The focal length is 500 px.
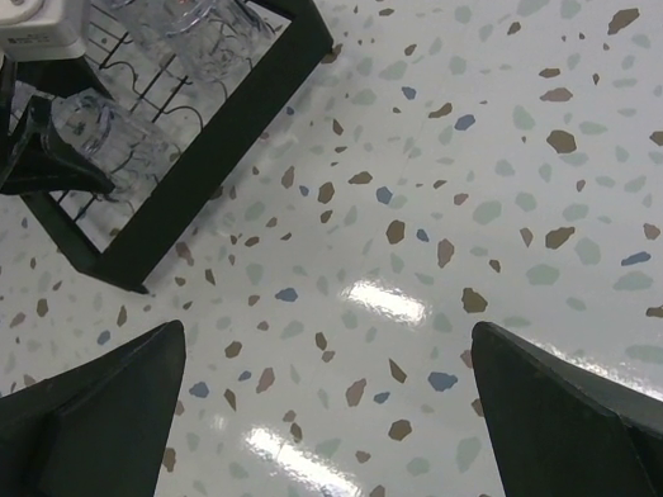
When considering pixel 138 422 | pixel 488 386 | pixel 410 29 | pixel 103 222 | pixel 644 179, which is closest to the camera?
pixel 138 422

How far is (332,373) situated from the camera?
0.352 metres

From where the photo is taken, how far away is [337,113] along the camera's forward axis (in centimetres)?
43.2

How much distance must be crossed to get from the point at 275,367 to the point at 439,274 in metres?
0.139

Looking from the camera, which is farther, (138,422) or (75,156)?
(75,156)

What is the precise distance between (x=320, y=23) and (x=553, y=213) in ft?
0.772

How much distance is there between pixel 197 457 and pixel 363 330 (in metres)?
0.160

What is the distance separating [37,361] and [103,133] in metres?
0.238

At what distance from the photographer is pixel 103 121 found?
0.388 m

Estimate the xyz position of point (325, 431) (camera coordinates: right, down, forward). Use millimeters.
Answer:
(-4, 127, 339)

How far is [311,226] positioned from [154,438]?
0.290m

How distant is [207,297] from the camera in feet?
1.369

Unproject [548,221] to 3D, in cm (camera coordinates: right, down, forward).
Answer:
(14.4, -1.8, 33.1)

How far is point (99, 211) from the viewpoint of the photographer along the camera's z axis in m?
0.505

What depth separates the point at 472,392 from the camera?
1.022 feet

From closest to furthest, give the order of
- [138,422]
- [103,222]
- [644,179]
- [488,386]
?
[138,422] < [488,386] < [644,179] < [103,222]

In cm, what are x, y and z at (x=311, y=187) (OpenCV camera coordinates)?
(-1.7, -5.0, 41.5)

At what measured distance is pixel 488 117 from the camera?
37.5 centimetres

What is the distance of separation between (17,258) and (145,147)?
0.227m

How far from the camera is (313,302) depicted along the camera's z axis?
0.378 metres

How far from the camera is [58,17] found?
0.819 ft

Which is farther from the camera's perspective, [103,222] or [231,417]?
[103,222]

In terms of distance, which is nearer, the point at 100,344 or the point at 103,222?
the point at 100,344
